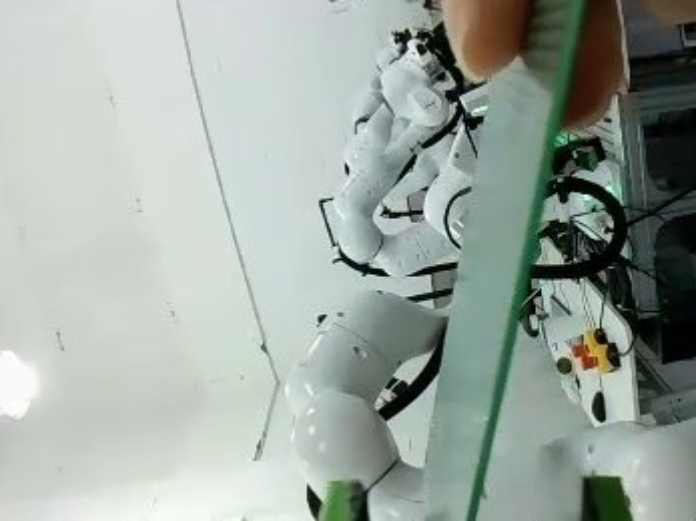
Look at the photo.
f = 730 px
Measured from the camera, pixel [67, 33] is fifteen feet away.
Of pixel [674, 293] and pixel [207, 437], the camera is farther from pixel [207, 437].
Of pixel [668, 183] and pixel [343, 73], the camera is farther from pixel [343, 73].
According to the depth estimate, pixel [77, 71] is sixteen feet from the camera.
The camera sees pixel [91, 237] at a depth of seventeen feet.
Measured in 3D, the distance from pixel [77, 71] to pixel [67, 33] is one foot.
